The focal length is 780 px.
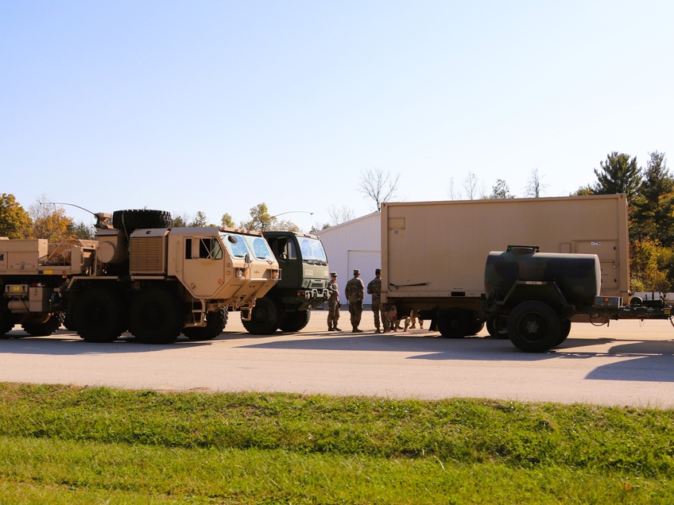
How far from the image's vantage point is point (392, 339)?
18.9 metres

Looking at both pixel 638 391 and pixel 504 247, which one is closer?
pixel 638 391

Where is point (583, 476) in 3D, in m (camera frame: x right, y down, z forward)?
(1.98, 1.80, 6.32)

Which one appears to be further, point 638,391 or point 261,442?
point 638,391

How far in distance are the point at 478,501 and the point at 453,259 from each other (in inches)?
526

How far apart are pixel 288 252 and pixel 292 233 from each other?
0.64 m

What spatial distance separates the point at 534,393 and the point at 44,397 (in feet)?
19.6

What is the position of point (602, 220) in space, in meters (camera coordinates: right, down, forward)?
(6.05, -0.73, 17.89)

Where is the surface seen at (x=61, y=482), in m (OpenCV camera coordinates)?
(-2.29, 1.92, 6.48)

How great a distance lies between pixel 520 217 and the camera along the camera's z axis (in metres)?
18.6

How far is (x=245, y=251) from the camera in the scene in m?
18.1

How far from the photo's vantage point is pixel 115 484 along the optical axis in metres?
6.38

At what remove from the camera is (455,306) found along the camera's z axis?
62.2 ft

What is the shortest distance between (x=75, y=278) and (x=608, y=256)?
12263 millimetres

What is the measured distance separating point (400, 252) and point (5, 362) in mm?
9536

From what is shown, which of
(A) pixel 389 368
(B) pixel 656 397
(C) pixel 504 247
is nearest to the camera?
(B) pixel 656 397

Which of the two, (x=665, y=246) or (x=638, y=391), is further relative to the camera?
(x=665, y=246)

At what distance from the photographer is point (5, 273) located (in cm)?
1945

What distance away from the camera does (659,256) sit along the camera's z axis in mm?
47899

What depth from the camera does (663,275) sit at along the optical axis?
45.5 metres

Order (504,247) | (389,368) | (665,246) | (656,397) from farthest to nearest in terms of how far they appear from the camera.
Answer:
(665,246) > (504,247) > (389,368) > (656,397)

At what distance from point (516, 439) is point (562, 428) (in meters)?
0.54

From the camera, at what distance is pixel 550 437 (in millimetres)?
7140
